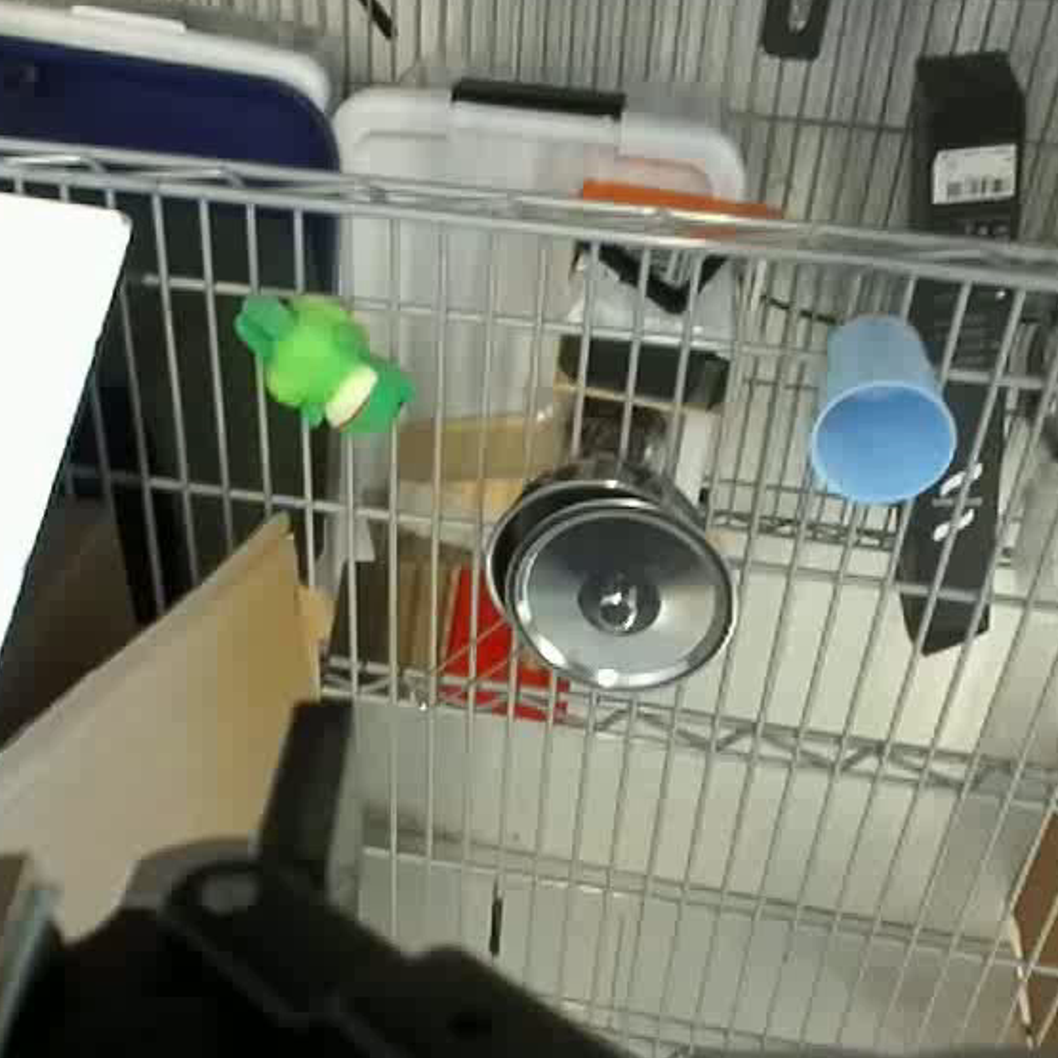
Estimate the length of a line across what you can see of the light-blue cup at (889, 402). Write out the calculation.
True size ~ 7.1 cm
Edges: (871, 504), (905, 322)
Size in the image = sqrt((905 - 871)**2 + (504 - 322)**2) = 185 px
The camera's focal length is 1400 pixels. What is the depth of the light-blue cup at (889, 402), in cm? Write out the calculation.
Distance = focal length * true size / size in the image = 1400 * 7.1 / 185 = 53.7 cm
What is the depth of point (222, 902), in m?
0.11
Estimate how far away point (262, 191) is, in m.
0.56
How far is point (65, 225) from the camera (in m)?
0.58
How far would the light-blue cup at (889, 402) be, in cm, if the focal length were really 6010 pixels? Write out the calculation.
Distance = focal length * true size / size in the image = 6010 * 7.1 / 185 = 230.7 cm
